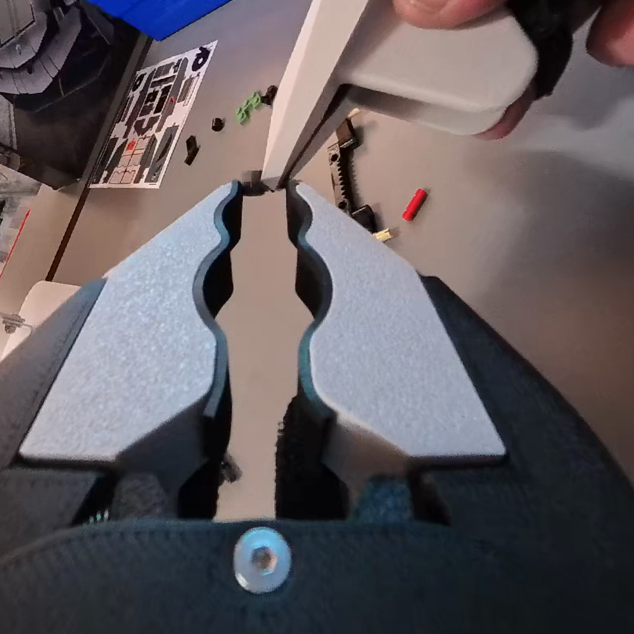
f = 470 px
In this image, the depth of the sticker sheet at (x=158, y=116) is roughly 0.417 m.
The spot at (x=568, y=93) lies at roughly 0.190 m from the camera.
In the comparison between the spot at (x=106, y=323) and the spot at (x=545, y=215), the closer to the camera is the spot at (x=106, y=323).
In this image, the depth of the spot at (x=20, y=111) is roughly 0.434 m.
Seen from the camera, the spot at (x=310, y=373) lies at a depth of 0.078 m.
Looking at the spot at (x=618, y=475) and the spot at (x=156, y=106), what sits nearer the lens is the spot at (x=618, y=475).
